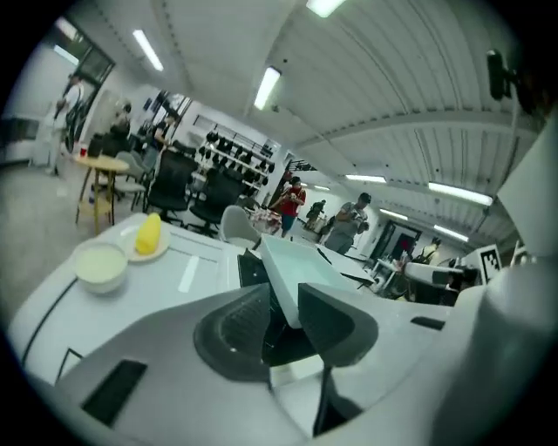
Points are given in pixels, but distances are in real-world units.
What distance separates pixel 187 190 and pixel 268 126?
3042 mm

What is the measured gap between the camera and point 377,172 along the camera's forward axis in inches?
115.62

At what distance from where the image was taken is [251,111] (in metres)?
2.842

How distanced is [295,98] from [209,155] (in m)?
2.159

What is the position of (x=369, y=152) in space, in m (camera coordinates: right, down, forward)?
(1.960, -1.509, 2.403)

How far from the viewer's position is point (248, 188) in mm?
3269

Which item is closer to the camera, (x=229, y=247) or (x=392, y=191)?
(x=229, y=247)

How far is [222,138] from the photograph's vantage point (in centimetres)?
260.7

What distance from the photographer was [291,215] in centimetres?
273.2

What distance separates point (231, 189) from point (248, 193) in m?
1.519

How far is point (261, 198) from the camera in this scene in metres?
3.603

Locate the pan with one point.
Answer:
(301, 262)

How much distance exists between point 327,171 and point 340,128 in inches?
80.45

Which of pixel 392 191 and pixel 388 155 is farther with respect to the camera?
pixel 392 191

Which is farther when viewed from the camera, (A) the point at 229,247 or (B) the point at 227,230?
(B) the point at 227,230

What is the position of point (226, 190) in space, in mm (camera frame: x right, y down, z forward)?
(-794, -450, 1827)

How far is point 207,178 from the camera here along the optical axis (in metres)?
2.678

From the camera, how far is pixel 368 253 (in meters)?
4.485
